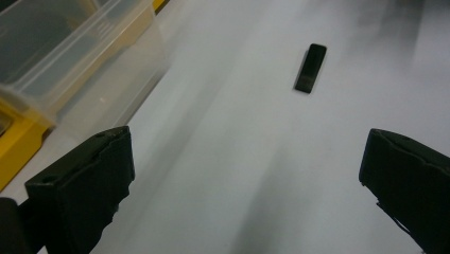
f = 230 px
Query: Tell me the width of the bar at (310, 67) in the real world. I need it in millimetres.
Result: 18 millimetres
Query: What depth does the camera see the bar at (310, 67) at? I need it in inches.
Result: 9.2 inches
